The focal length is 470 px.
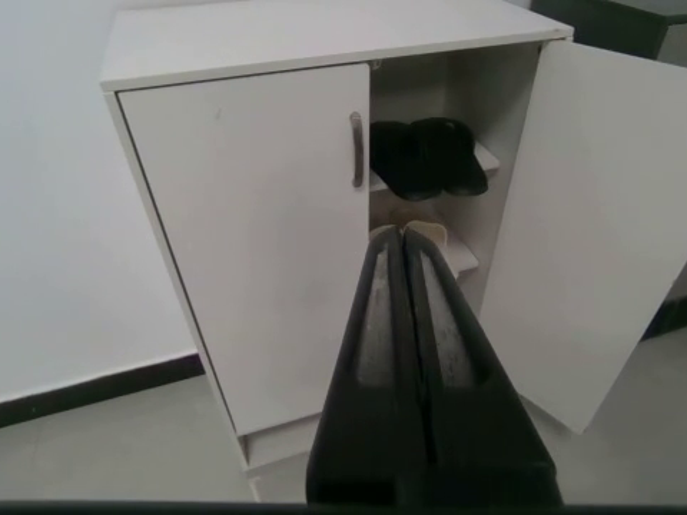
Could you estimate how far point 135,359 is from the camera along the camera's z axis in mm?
997

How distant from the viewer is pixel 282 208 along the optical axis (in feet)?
1.773

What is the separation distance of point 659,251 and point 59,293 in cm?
93.4

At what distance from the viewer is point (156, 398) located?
1.037 m

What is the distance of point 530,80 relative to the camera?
1.949ft

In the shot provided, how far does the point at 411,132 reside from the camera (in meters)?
0.724

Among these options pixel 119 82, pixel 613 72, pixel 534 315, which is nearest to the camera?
pixel 119 82

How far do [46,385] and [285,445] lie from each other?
1.645 feet

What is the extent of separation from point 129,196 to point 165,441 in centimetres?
50.9

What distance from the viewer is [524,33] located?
0.495 m

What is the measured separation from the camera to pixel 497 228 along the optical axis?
747 mm

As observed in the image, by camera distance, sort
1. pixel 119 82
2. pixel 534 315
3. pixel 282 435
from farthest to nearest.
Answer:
pixel 282 435, pixel 534 315, pixel 119 82

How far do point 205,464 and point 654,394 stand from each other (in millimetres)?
978

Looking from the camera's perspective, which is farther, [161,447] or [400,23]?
[161,447]

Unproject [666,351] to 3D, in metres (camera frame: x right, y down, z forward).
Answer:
(0.783, 0.228, 1.100)

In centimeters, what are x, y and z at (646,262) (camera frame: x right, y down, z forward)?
(37.2, 0.6, 56.0)

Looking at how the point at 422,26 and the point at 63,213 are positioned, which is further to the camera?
the point at 63,213

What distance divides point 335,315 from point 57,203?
471 mm

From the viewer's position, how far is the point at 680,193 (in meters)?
0.498

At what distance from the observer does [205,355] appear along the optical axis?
0.644 m

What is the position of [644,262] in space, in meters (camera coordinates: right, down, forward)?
(0.371, 0.006, 0.561)

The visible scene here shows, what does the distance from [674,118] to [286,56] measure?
1.303ft

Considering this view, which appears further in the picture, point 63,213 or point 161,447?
point 161,447
